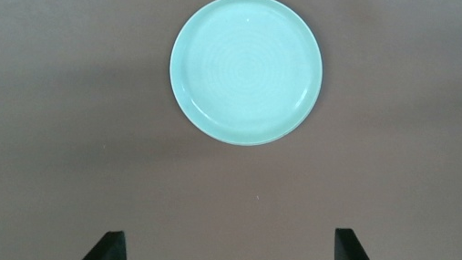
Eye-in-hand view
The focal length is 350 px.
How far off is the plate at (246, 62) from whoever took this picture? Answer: Around 17.4 inches.
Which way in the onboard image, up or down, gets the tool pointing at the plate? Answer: Camera frame says up.
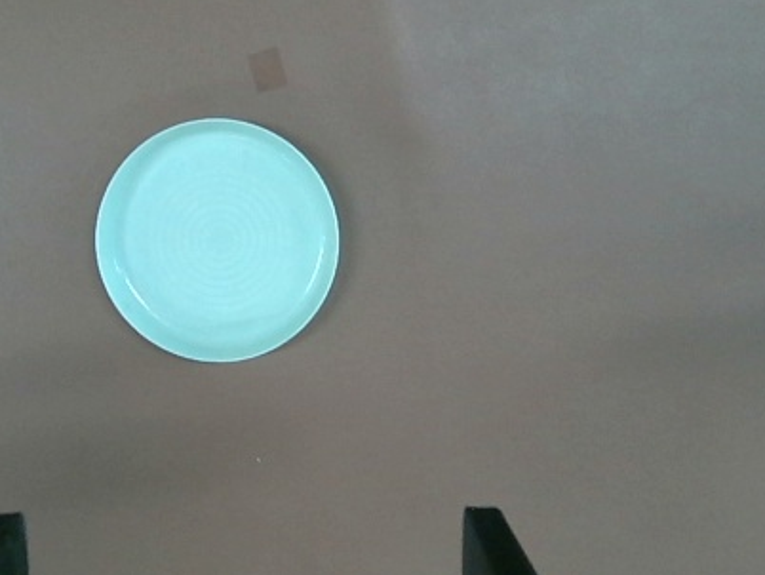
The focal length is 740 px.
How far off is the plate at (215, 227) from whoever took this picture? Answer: Around 22.6 inches.
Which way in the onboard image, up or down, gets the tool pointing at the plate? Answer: Camera frame says up.
